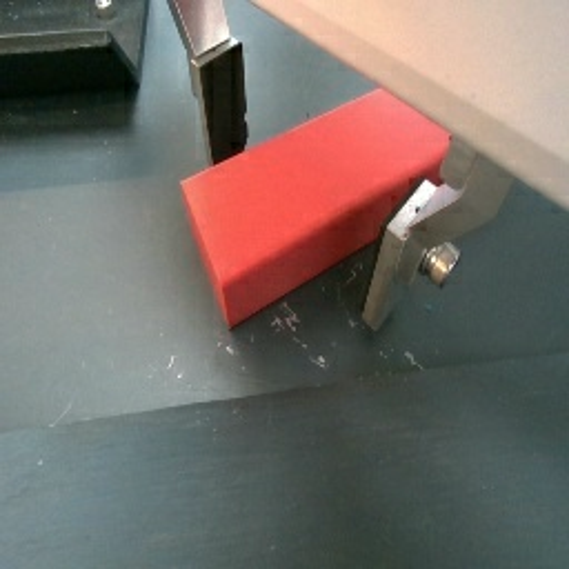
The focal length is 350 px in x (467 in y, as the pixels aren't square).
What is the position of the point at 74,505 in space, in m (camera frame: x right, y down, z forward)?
(-0.048, 0.039, 0.081)

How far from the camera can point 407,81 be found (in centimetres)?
6.8

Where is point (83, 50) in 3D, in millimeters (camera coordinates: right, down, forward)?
(-85, -77, 150)

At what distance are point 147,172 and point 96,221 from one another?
2.9cm

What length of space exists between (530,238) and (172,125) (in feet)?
0.58

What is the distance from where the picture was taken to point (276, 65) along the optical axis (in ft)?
0.66

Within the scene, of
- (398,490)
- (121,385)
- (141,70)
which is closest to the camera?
(398,490)

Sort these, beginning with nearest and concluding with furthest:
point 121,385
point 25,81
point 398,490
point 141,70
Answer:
point 398,490
point 121,385
point 25,81
point 141,70

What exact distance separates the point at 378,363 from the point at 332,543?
2.72 inches

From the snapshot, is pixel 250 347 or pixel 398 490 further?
pixel 250 347

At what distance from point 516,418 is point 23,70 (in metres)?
0.22

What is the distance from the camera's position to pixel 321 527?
7.1cm

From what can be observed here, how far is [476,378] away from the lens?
0.356ft

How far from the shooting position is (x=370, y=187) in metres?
0.13

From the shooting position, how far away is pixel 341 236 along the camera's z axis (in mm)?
134

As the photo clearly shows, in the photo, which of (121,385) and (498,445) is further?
(121,385)

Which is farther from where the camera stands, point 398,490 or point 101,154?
point 101,154

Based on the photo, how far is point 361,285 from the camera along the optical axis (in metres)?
0.14

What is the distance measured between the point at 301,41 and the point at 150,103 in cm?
9.6

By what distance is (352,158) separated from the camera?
0.14 m

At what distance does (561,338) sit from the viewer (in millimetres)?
134

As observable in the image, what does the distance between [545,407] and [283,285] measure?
0.09 metres

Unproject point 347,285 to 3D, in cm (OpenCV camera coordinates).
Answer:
(2.9, 0.0, 14.3)
